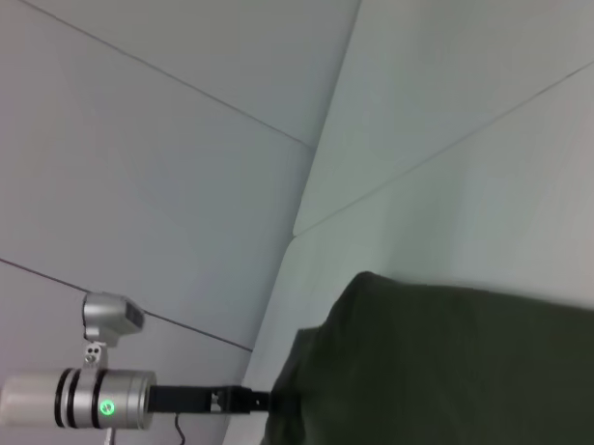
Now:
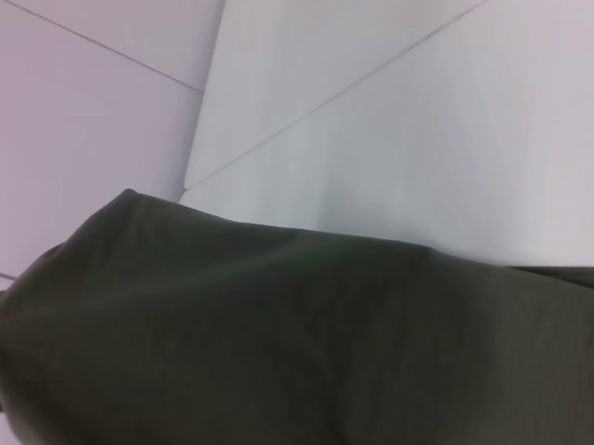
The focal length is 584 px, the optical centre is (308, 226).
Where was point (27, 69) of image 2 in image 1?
[165, 126]
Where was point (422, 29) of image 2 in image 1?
[530, 87]
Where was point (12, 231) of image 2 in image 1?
[141, 266]
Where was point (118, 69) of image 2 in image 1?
[241, 127]
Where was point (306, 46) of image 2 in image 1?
[416, 105]
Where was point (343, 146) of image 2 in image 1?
[448, 195]
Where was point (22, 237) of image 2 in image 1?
[149, 273]
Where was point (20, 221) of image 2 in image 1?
[149, 258]
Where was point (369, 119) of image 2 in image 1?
[475, 170]
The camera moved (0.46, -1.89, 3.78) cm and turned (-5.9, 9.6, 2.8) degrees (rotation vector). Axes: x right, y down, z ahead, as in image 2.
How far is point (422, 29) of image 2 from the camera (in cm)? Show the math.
Same point in image 1: (530, 87)
Lens distortion: small
Without the rotation = (530, 87) rotated by (5.9, -9.6, -2.8) degrees = (420, 21)
Parallax in y = 21 - 29 = -8 px, too small to triangulate
Depth by eye ≈ 49.5 cm
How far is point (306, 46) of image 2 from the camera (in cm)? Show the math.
Same point in image 1: (416, 105)
Lens distortion: small
Without the rotation = (416, 105) rotated by (5.9, -9.6, -2.8) degrees = (311, 40)
Parallax in y = 40 - 46 = -6 px, too small to triangulate
Depth by eye ≈ 69.2 cm
